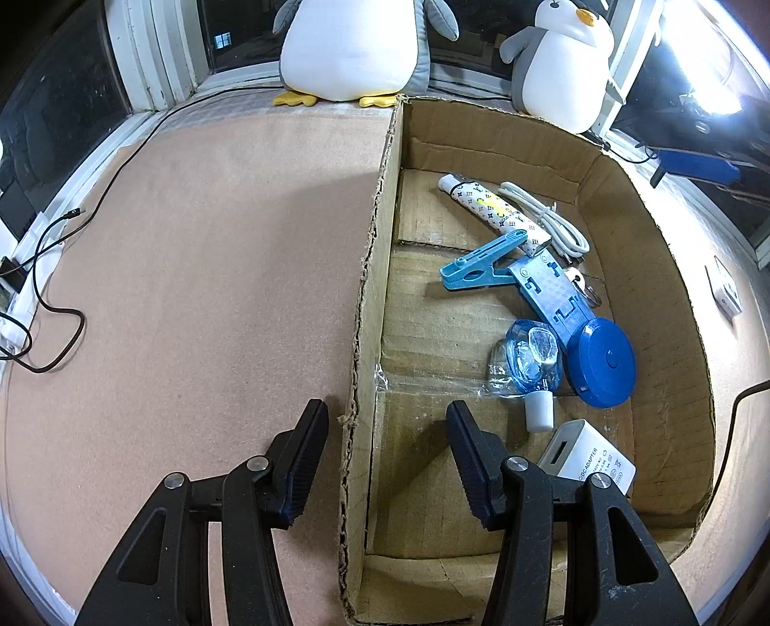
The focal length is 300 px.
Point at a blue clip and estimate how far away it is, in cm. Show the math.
Position in the image: (471, 270)
Endpoints: (479, 247), (498, 285)
Size in the image = sqrt((498 - 479)^2 + (285 - 247)^2) = 42 px
Physical size ≈ 2.3 cm
Distance = focal length * physical size / size in the image = 300 * 2.3 / 42 = 16.4 cm
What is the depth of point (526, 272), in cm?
15.5
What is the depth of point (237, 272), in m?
0.16
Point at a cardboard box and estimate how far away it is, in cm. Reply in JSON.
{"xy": [418, 559], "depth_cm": 10.3}
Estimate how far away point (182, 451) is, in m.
0.12
